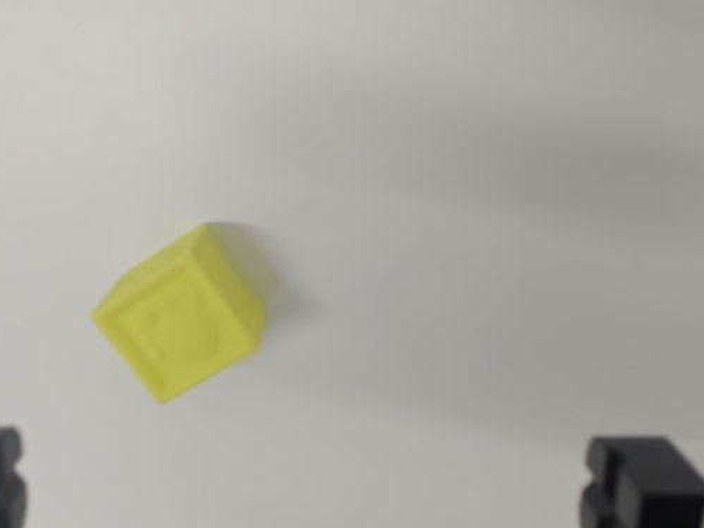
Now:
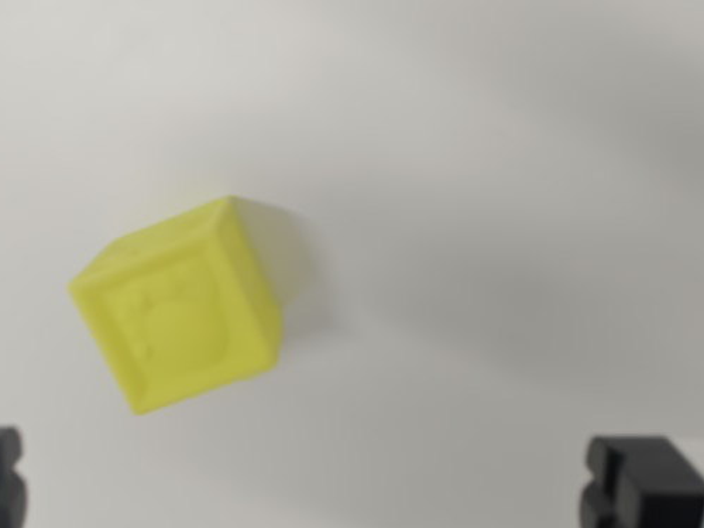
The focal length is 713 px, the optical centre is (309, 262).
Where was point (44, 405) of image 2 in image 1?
[94, 413]
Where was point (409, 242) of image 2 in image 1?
[355, 233]
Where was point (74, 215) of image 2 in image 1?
[88, 259]
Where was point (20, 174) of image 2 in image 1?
[42, 235]
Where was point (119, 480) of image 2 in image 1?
[164, 463]
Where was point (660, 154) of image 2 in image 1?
[542, 127]
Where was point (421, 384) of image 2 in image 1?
[389, 345]
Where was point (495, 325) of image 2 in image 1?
[439, 287]
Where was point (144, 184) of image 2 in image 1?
[138, 226]
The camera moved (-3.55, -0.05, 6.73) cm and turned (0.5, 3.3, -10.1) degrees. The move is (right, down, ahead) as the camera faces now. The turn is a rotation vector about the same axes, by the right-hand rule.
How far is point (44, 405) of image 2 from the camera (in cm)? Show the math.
Match in image 1: (94, 413)
Lens distortion: small
Corrected for the turn = (94, 413) rotated by (-0.5, -3.3, 10.1) degrees = (24, 378)
Shift in y = 378 - 405 = -27 px
Pixels from centre = 378 - 262 = 116 px
Depth = (focal length · move down - pixels from centre · move ahead) / shift = (713 · (-0.05) - 116 · 6.73) / (-27) = (-35.65 - 780.68) / (-27) = -816.33 / (-27) = 30.2 cm
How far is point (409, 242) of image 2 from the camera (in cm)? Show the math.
Match in image 1: (355, 233)
Lens distortion: small
Corrected for the turn = (355, 233) rotated by (-0.5, -3.3, 10.1) degrees = (318, 244)
Shift in x = 318 - 409 = -91 px
Pixels from centre = 318 - 309 = 9 px
Depth = (focal length · move right - pixels from centre · move ahead) / shift = (713 · (-3.55) - 9 · 6.73) / (-91) = (-2531.15 - 60.57) / (-91) = -2591.72 / (-91) = 28.5 cm
